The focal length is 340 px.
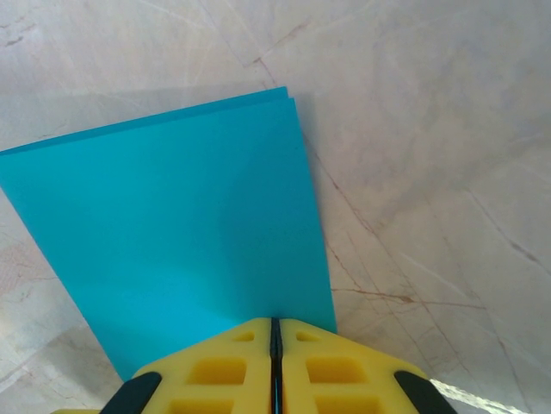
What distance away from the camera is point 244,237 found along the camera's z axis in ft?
0.273

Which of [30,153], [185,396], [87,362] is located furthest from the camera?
[87,362]

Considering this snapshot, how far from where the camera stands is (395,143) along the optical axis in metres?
0.061

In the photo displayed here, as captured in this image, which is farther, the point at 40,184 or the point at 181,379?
the point at 40,184

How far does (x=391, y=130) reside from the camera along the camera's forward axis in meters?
0.060

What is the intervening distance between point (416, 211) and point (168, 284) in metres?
0.073

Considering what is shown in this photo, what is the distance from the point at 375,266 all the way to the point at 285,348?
2.6 centimetres

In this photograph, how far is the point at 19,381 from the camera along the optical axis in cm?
22.2

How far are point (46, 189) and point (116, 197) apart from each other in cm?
2.8

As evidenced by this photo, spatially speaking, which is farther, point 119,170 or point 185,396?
point 119,170

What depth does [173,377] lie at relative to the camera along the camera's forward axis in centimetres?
6.2

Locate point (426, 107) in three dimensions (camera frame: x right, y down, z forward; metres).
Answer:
(0.026, -0.017, 0.057)

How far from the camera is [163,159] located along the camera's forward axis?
0.271 ft

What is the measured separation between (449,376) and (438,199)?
0.137ft

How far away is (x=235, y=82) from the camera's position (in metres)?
0.071

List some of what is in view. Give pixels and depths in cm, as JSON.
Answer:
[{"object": "paper", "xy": [171, 233], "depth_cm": 9.2}]

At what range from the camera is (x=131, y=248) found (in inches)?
3.99

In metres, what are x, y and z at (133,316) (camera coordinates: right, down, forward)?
(-0.048, 0.038, 0.117)
